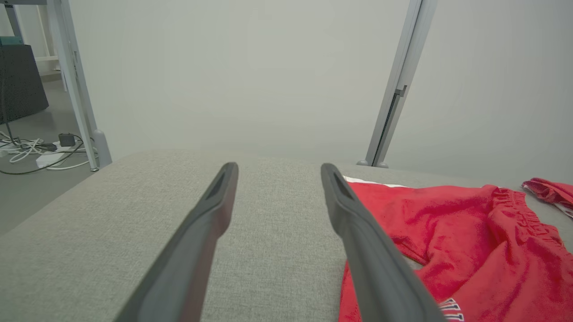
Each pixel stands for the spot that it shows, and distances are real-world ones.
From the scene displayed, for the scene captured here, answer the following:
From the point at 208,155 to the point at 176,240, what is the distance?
16.21 inches

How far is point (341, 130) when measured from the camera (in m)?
0.729

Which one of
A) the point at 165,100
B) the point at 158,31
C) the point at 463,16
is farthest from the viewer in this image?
the point at 165,100

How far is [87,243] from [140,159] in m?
0.223

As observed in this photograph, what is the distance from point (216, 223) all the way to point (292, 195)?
26.3cm

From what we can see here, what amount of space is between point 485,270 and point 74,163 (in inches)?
60.71

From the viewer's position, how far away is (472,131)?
0.695 meters

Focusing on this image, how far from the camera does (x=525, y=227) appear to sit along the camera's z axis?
0.238 meters

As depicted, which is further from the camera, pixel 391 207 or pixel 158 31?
pixel 158 31

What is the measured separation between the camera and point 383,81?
0.652 meters

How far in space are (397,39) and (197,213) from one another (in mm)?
714

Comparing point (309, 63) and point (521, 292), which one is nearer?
point (521, 292)

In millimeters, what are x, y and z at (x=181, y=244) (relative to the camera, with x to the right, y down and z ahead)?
(-31, 27, 65)

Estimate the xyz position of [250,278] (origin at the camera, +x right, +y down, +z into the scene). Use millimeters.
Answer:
(-34, 121, 211)

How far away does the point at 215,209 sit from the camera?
0.253 feet

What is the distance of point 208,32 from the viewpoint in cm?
63.1

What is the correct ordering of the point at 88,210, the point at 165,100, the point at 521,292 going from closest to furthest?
1. the point at 521,292
2. the point at 88,210
3. the point at 165,100

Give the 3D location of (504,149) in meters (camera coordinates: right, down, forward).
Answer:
(0.741, -0.016, 0.710)

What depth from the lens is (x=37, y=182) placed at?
934 mm

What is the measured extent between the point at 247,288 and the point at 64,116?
2.129m

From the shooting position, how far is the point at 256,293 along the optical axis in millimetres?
198

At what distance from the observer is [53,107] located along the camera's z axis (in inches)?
66.44
